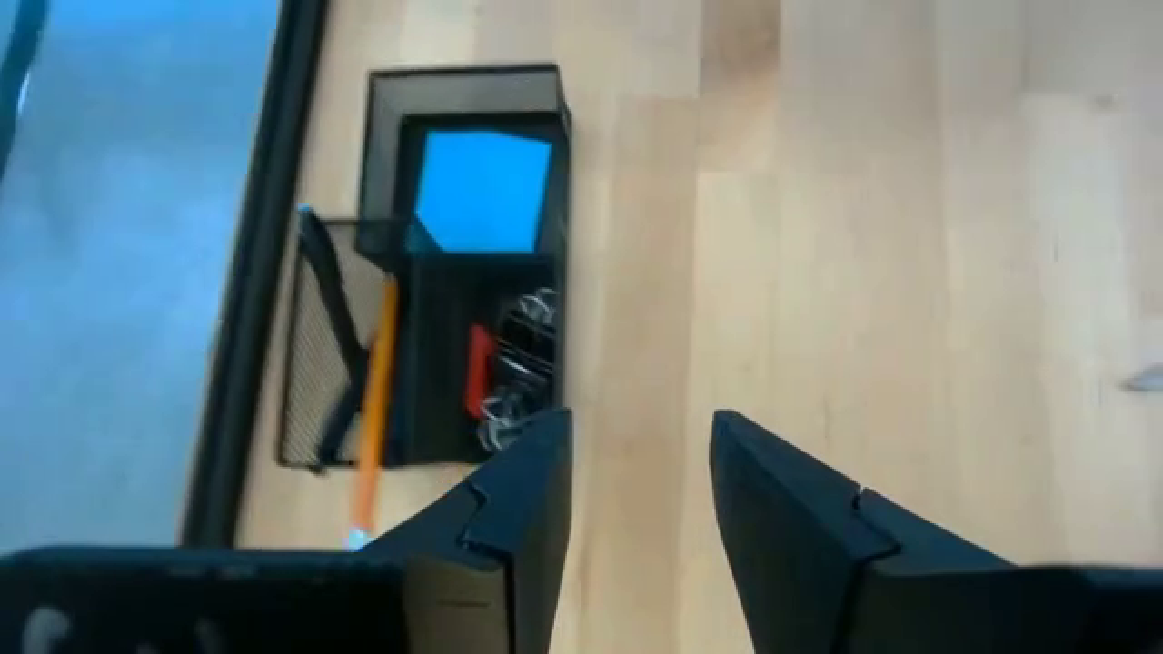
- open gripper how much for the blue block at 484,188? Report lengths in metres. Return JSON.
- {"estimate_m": 0.071}
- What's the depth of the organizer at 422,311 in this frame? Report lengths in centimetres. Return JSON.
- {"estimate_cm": 27.6}
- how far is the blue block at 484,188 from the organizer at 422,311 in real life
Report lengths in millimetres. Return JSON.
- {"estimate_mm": 95}
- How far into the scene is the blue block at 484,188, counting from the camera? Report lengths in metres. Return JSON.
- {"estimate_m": 0.334}
